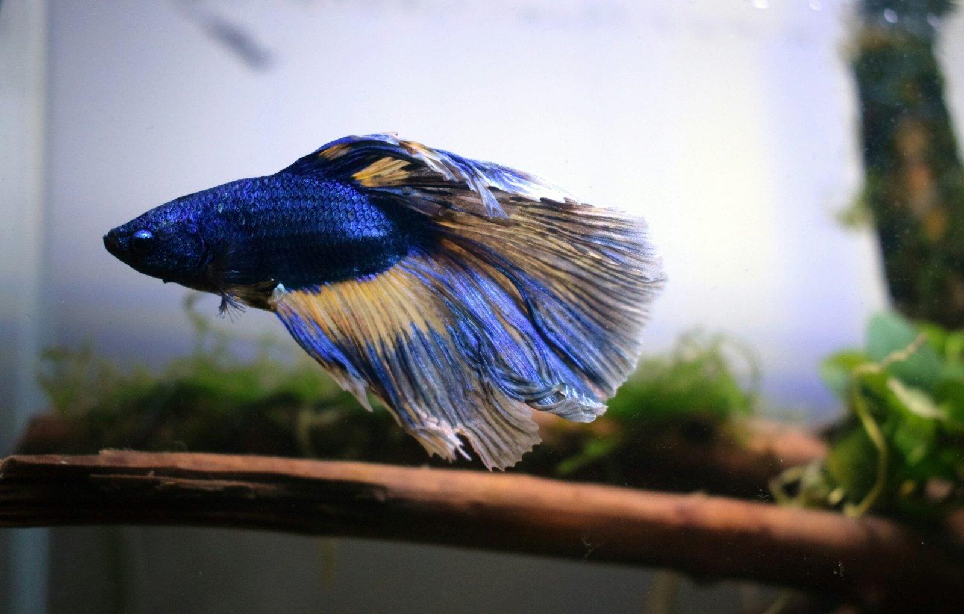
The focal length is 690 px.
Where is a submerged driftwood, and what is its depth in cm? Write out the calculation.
Pixel: (560, 437)
Edges: (28, 431), (820, 454)
Span in pixels = sqrt((820 - 28)^2 + (454 - 431)^2) = 792 px
True span ≈ 11.4 cm
Distance = focal length * true span / span in pixels = 690 * 11.4 / 792 = 9.9 cm
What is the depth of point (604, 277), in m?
0.077
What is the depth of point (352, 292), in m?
0.076
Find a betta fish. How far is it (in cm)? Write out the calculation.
Pixel: (424, 285)
Edges: (112, 231), (640, 342)
Span in pixels = sqrt((640 - 112)^2 + (342 - 231)^2) = 540 px
True span ≈ 6.0 cm
Distance = focal length * true span / span in pixels = 690 * 6.0 / 540 = 7.7 cm
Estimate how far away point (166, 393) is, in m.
0.095
